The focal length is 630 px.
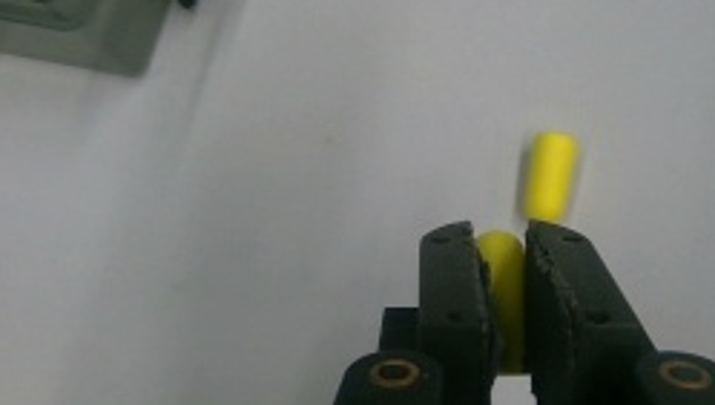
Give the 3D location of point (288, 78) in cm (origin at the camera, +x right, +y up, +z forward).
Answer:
(-2.0, 3.7, 19.5)

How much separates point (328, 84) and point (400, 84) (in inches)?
0.85

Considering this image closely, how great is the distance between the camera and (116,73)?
204 mm

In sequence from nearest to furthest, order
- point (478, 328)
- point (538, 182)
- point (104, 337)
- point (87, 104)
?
point (478, 328)
point (538, 182)
point (104, 337)
point (87, 104)

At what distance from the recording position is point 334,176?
18.4 cm

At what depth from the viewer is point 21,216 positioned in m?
0.197

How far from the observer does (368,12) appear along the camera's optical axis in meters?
0.196

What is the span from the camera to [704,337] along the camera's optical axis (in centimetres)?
15.4

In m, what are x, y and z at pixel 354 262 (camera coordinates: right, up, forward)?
(0.000, -0.017, 0.176)

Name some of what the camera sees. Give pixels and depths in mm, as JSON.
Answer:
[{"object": "small yellow plug", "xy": [498, 268], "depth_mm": 93}]

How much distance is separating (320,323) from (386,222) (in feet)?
0.110

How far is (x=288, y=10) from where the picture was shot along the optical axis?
20.1 cm

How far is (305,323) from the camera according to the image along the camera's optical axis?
0.174 meters

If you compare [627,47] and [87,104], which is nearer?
[627,47]

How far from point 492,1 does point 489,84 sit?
28mm

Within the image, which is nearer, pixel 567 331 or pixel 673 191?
pixel 567 331

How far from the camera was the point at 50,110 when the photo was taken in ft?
0.673

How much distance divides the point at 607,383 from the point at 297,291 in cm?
11.7
